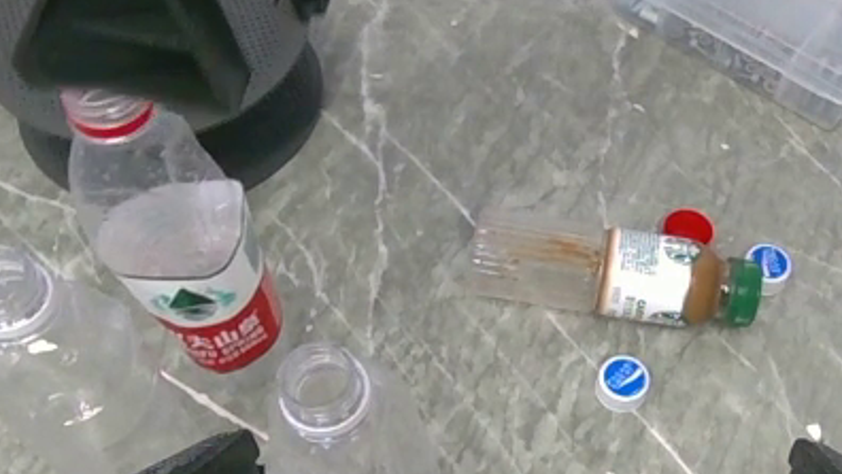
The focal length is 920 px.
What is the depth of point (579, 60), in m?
0.672
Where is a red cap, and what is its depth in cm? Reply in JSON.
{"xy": [689, 226], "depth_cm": 59.3}
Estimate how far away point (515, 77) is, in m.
0.659
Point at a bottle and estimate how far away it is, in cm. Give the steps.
Position in the image: (626, 275)
Opposite edges: (470, 251), (761, 293)
Apparent size = √((761 − 470)² + (293 − 251)²) = 294 px
Physical size ≈ 18.2 cm
Distance from the camera = focal length × physical size / apparent size = 920 × 18.2 / 294 = 57.0 cm
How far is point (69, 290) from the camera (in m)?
0.340
